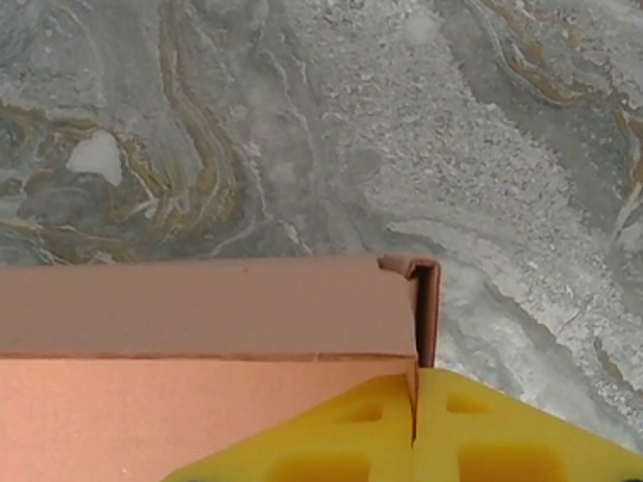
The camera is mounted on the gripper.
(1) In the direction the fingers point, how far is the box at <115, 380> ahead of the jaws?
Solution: The forward distance from the fingertips along the approach axis to the box at <115, 380> is 0.7cm.
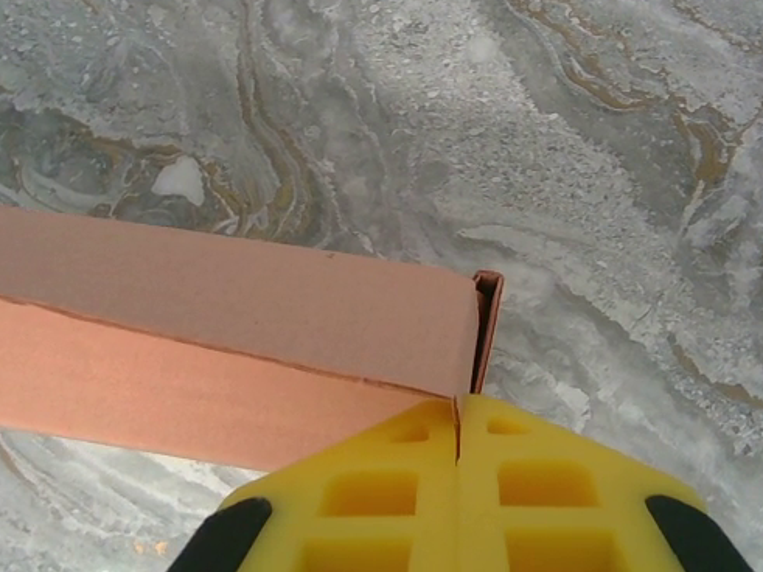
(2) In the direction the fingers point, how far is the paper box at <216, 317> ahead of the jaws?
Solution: The forward distance from the fingertips along the approach axis to the paper box at <216, 317> is 1.7cm.
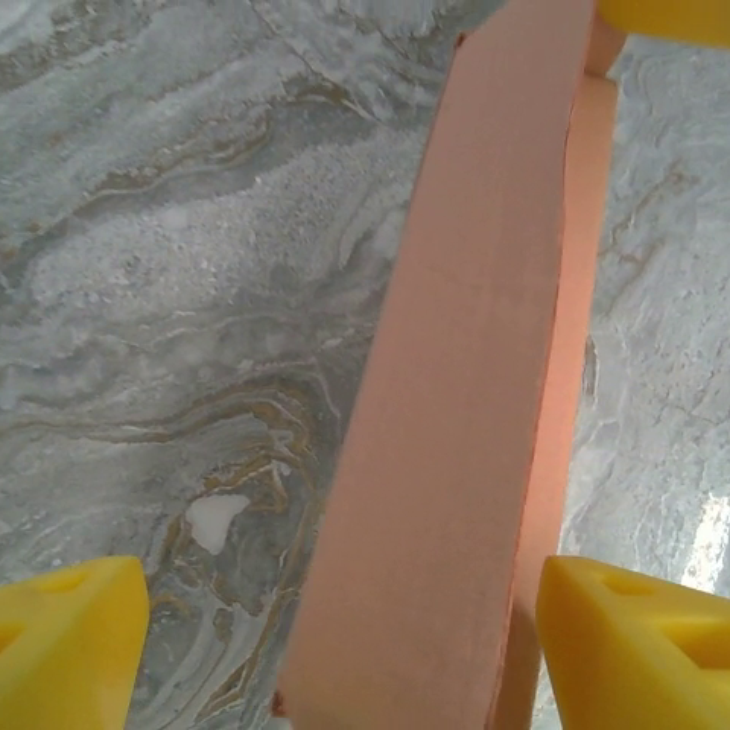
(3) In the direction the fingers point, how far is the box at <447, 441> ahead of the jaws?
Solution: The forward distance from the fingertips along the approach axis to the box at <447, 441> is 1.3cm.
